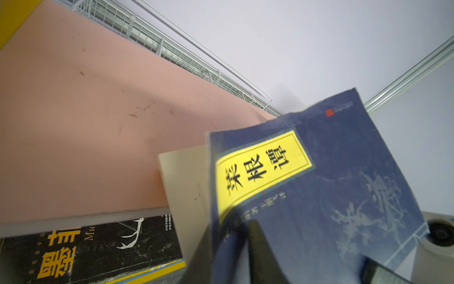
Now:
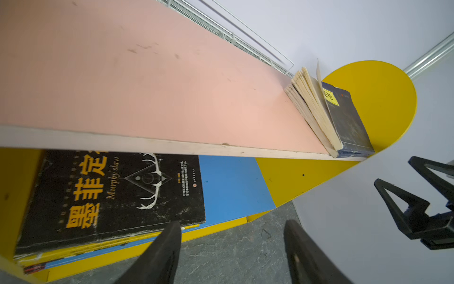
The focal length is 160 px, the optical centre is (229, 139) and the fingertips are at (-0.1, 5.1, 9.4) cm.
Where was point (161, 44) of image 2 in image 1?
[157, 102]
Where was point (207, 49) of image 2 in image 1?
[196, 97]
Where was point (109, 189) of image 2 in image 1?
[88, 230]
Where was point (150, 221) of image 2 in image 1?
[131, 261]
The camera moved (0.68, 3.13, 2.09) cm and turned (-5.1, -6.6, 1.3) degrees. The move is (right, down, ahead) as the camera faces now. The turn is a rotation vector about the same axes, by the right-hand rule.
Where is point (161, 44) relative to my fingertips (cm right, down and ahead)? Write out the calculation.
Same point in image 1: (157, 102)
Lens distortion: small, but non-square pixels can throw off triangulation
Depth ≈ 14.3 cm
Right of the camera ≈ -6.2 cm
Down from the camera ≈ -7.9 cm
From the fingertips = (right, down, depth) − fingertips = (-6.2, -7.9, 14.3) − (-0.1, 5.1, 9.4) = (-6.1, -13.0, 4.9) cm
Between the fingers? no
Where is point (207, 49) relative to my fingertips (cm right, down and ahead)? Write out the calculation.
Same point in image 1: (196, 97)
Lens distortion: small, but non-square pixels can throw off triangulation
Depth ≈ 19.4 cm
Right of the camera ≈ -2.8 cm
Down from the camera ≈ -10.2 cm
From the fingertips = (right, down, depth) − fingertips = (-2.8, -10.2, 19.4) − (-0.1, 5.1, 9.4) = (-2.7, -15.3, 10.0) cm
Between the fingers? no
